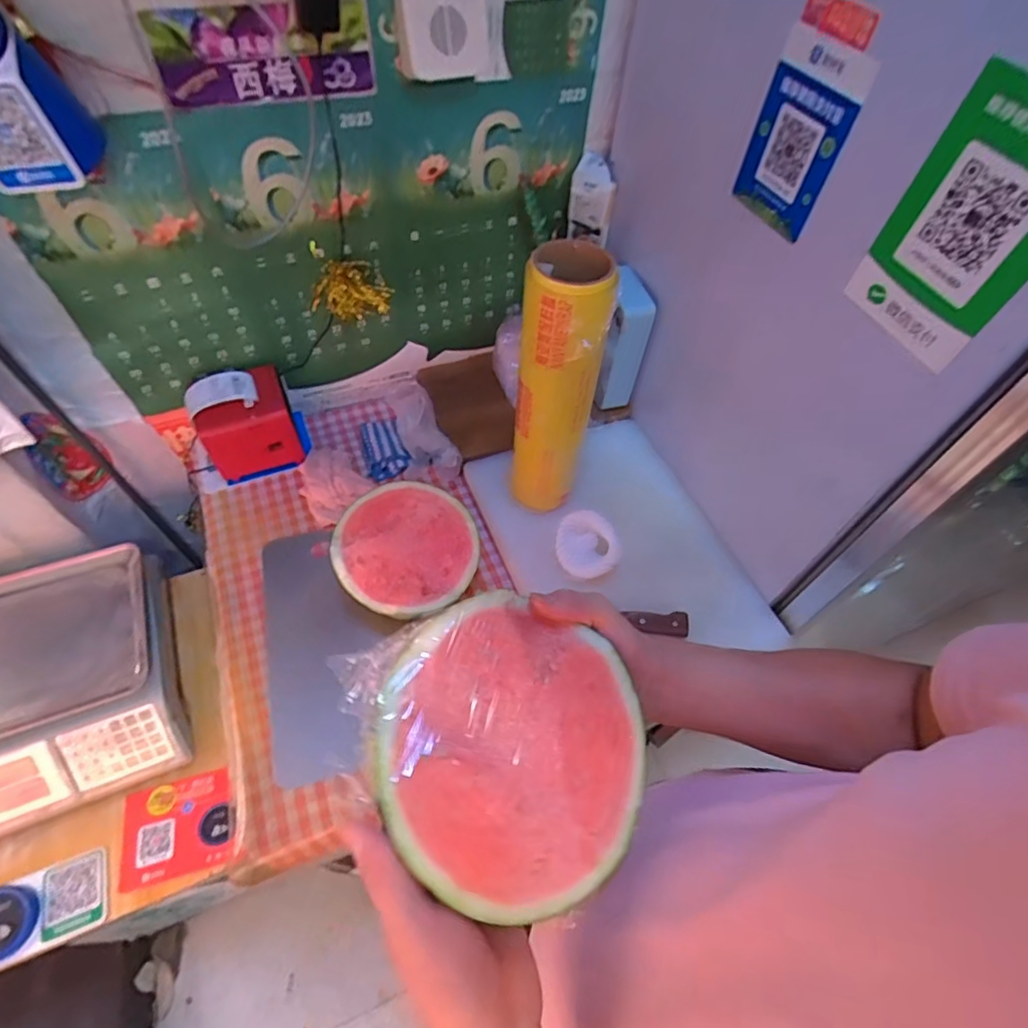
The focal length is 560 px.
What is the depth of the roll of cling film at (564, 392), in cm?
69.5
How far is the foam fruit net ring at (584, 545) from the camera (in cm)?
75.0
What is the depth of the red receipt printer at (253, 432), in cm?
84.4
